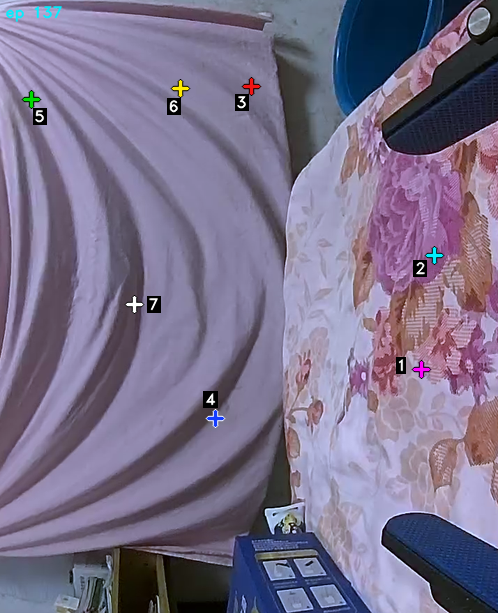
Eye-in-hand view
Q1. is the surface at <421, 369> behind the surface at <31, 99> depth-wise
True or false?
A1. false

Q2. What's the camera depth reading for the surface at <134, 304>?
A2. 120.3 cm

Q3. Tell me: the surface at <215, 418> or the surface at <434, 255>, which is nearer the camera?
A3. the surface at <434, 255>

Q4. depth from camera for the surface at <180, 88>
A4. 120.4 cm

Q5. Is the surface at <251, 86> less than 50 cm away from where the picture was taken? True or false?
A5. false

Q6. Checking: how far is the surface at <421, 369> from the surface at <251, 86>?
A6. 126.3 cm

